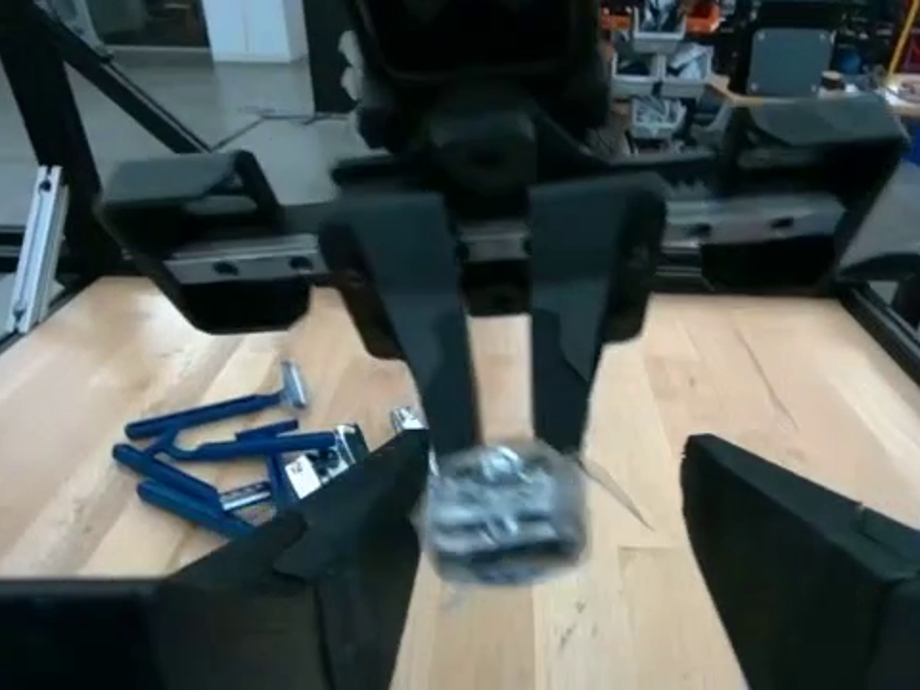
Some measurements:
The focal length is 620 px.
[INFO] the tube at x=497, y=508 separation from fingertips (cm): 1.3
